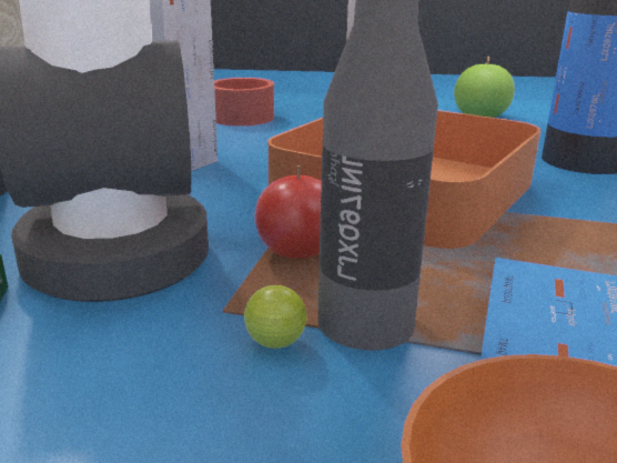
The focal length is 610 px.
So how far away from us is the ball at [275, 316] in this picture? Answer in a sentence.
The distance from the camera to the ball at [275, 316] is 34.0 cm.
I need the actual distance from the ball at [275, 316] to the spot at pixel [141, 210], not the on-screen one. Answer in a sentence.
The distance from the ball at [275, 316] to the spot at pixel [141, 210] is 14.0 cm.
Could you work out the distance between the spot at pixel [351, 111] and the spot at pixel [317, 209]? Answer in a sentence.
A string stretched from the spot at pixel [351, 111] to the spot at pixel [317, 209] would measure 13.4 cm.
Between the spot at pixel [175, 245] and the spot at pixel [438, 368], which is further from where the shot was taken? Answer in a sentence.
Comparing how far the spot at pixel [438, 368] and the spot at pixel [175, 245] are from the camera, the farther is the spot at pixel [175, 245].
Going by depth from the camera, is the spot at pixel [203, 344] the nearer one relative to the spot at pixel [433, 172]? Reply YES or NO.
YES
Does the spot at pixel [351, 111] appear closer to the camera than the spot at pixel [141, 210] in this picture? Reply YES or NO.
YES
